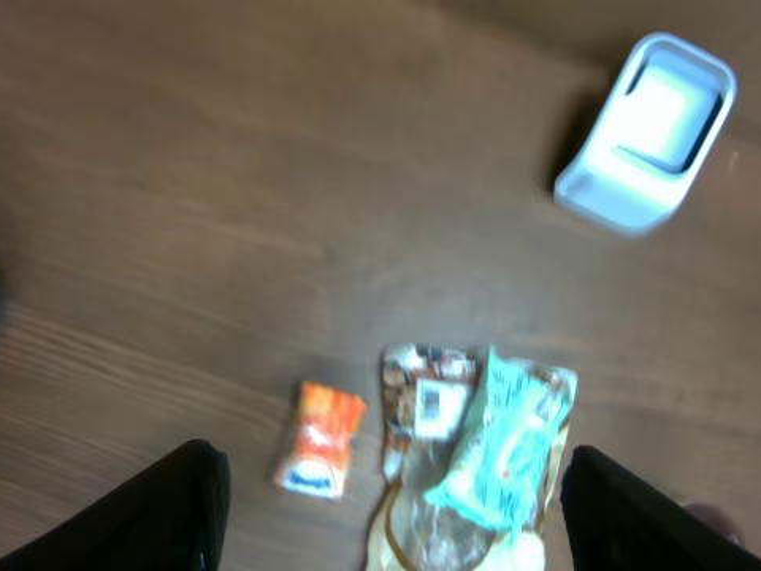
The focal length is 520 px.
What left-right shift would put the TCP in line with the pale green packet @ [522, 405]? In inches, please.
3.7 inches right, approximately.
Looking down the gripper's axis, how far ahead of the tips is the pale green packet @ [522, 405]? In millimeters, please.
I'd say 225 millimeters.
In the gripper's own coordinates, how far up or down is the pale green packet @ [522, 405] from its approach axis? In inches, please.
Move the gripper 6.6 inches down.
